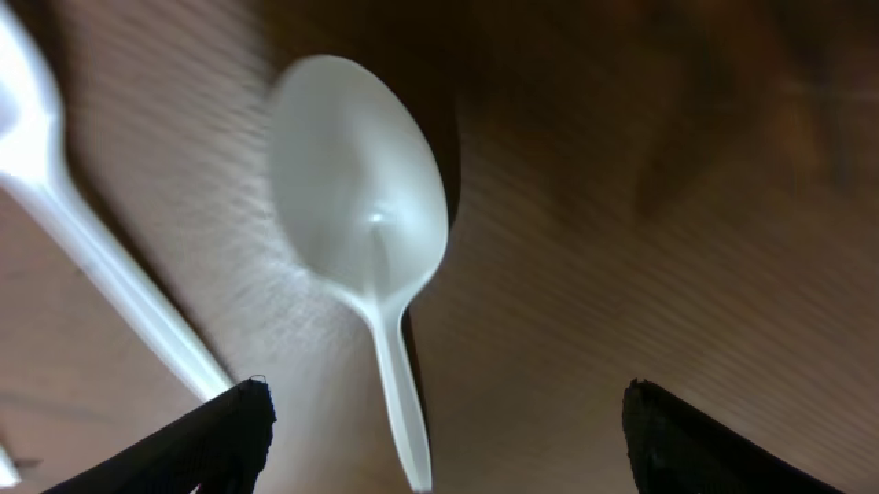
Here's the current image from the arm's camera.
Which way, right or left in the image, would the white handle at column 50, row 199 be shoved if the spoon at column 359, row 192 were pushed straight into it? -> Left.
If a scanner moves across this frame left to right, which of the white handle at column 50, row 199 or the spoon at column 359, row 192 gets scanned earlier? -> The white handle.
